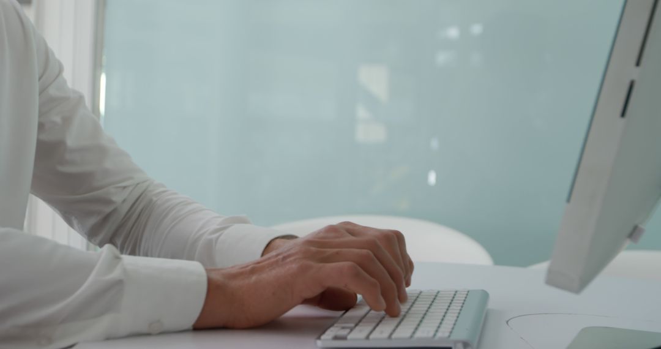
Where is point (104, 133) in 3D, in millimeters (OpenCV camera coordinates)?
(-405, -73, 1123)

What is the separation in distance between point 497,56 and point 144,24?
6.16ft

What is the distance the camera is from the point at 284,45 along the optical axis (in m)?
3.23

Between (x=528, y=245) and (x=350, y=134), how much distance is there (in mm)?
982

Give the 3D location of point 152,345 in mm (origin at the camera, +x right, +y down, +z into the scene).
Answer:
(-164, 157, 576)

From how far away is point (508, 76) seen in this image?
9.17 feet

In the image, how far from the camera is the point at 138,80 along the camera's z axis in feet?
11.2

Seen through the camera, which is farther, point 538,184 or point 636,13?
point 538,184

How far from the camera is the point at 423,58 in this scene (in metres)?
2.95

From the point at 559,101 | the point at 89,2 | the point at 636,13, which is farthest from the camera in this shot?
the point at 89,2

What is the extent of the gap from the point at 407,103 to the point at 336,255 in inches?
94.3

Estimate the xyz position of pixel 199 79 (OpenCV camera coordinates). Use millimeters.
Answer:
(-705, -511, 3361)

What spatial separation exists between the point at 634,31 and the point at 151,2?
329cm

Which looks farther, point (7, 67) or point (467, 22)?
point (467, 22)

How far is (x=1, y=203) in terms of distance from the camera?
921mm

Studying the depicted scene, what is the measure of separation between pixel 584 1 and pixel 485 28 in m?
0.42

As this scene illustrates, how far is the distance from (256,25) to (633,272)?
231 centimetres

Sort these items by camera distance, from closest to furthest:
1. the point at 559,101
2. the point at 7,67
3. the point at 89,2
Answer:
the point at 7,67 → the point at 559,101 → the point at 89,2

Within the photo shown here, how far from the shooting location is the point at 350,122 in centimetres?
307

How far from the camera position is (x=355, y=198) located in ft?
10.2

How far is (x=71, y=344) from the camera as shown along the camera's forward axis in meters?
0.57

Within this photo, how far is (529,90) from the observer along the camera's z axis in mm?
2764

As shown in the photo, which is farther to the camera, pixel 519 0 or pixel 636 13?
pixel 519 0
